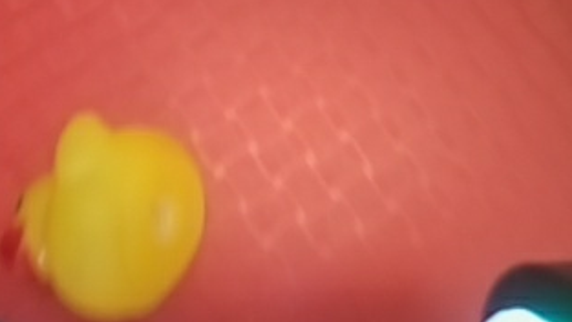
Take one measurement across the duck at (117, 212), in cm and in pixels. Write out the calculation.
Physical span ≈ 3.1 cm
Edge pixels: (62, 302), (166, 134)
Apparent span = √((166 - 62)² + (302 - 134)²) = 198 px
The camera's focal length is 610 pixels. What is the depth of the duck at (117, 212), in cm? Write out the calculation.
Depth = focal length × physical span / apparent span = 610 × 3.1 / 198 = 9.6 cm
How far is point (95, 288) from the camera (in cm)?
9.4
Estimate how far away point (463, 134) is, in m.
0.124
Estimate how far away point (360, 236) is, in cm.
11.8
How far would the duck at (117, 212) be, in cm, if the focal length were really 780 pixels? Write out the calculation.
Depth = focal length × physical span / apparent span = 780 × 3.1 / 198 = 12.2 cm
